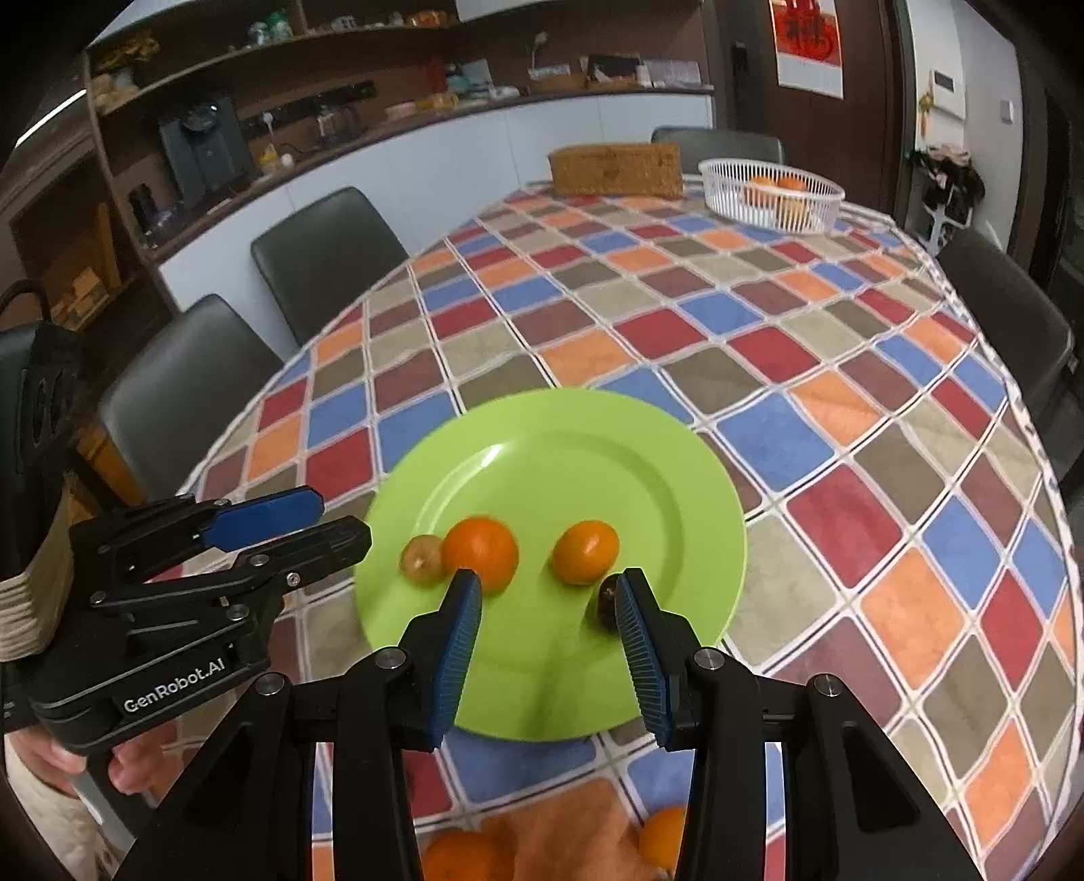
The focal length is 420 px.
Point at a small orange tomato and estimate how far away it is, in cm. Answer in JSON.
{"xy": [587, 553], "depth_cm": 19.8}
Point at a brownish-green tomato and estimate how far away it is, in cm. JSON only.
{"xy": [422, 556], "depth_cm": 21.0}
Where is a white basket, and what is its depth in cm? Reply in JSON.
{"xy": [773, 194], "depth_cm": 45.8}
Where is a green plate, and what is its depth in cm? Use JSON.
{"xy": [563, 424], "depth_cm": 27.6}
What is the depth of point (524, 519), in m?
0.244
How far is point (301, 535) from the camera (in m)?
0.126
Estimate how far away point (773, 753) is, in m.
0.140
